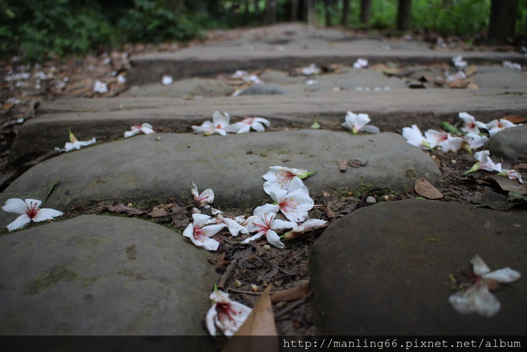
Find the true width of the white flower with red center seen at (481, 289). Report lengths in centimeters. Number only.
5.4

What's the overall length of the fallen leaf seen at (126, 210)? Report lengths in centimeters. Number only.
4.5

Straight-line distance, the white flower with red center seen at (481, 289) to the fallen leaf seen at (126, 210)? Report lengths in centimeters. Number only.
39.3

